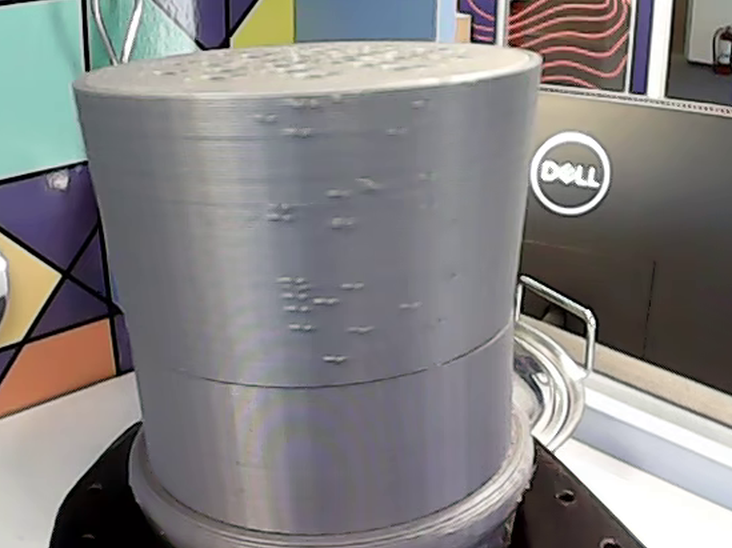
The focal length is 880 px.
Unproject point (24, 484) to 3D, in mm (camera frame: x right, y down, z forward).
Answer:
(-96, 60, 242)

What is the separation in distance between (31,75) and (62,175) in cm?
3.1

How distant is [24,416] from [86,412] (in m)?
0.020

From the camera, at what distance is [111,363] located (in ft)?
0.957

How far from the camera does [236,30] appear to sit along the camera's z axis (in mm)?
283

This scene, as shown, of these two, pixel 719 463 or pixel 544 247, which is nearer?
pixel 719 463

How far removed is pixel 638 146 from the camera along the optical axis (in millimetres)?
553

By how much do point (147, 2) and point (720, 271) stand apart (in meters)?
0.417

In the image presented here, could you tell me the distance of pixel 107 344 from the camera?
0.947ft

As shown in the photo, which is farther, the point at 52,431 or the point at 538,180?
the point at 538,180

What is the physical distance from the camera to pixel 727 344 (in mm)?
555

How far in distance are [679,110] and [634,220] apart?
0.077m

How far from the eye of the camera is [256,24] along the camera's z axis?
287 mm

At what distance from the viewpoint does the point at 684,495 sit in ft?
0.759

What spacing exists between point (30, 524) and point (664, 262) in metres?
0.447

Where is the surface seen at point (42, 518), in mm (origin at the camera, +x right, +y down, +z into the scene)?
(-86, 65, 227)

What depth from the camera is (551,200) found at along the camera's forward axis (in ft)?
1.929

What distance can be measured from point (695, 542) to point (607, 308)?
38.8cm

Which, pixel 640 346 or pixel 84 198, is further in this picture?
pixel 640 346

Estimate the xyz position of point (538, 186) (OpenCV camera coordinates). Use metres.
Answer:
(0.116, -0.060, 0.589)

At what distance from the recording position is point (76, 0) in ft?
0.820
